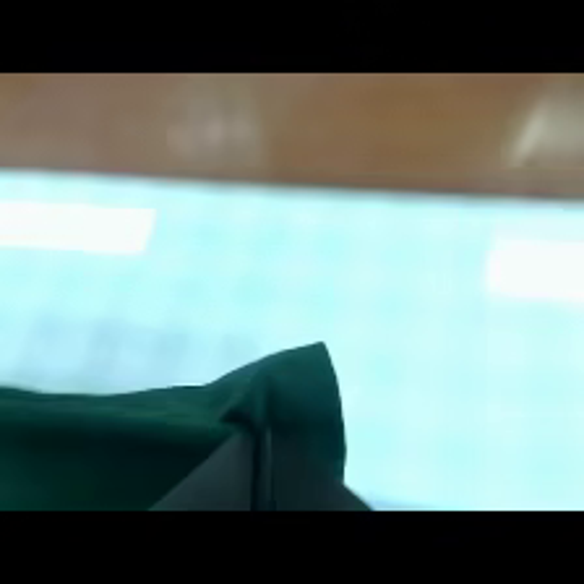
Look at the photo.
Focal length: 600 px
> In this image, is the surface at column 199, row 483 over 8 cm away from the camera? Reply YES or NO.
YES
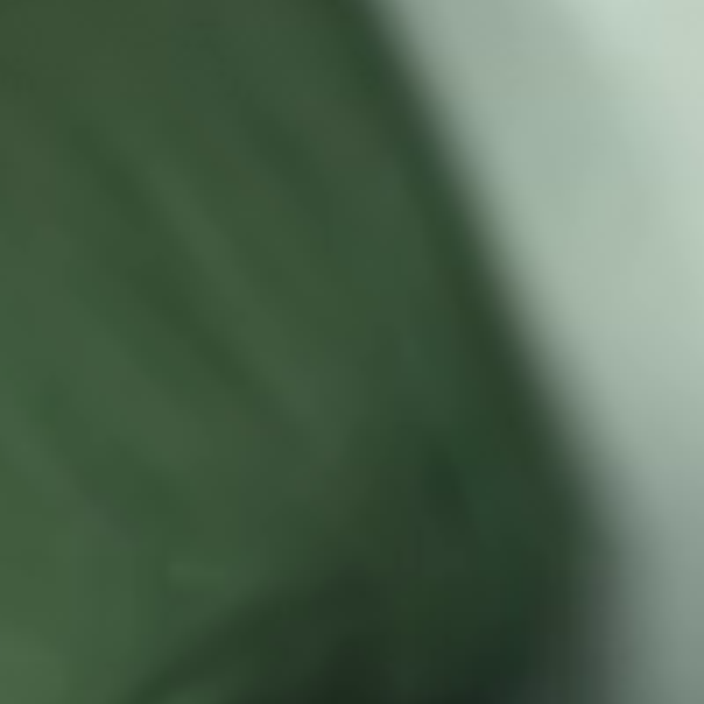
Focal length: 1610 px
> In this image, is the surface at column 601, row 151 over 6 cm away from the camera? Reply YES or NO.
YES
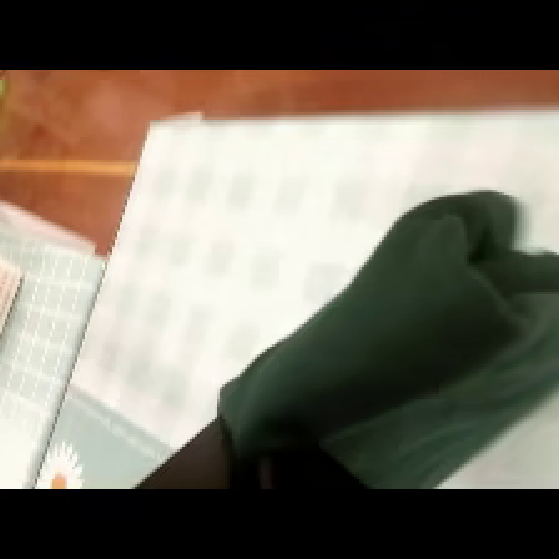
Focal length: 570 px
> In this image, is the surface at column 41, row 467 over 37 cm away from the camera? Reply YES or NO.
YES
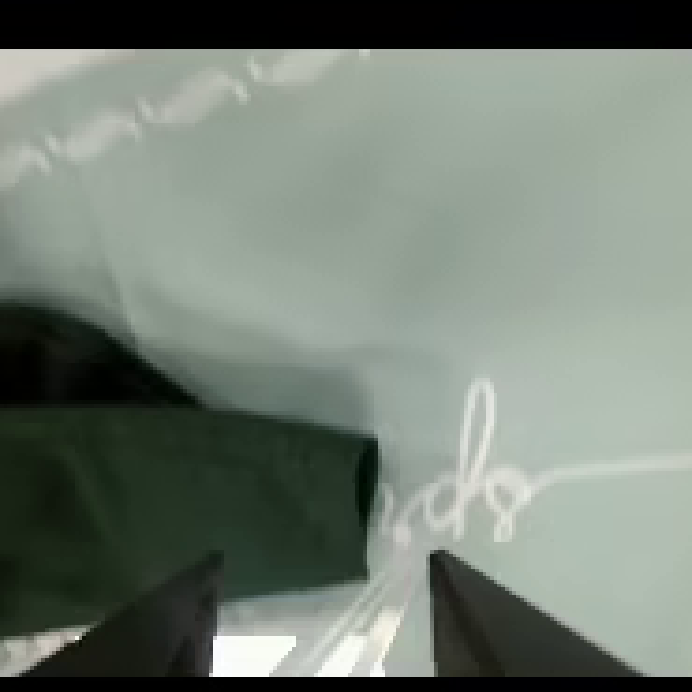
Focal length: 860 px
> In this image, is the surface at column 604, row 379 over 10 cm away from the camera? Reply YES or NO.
YES
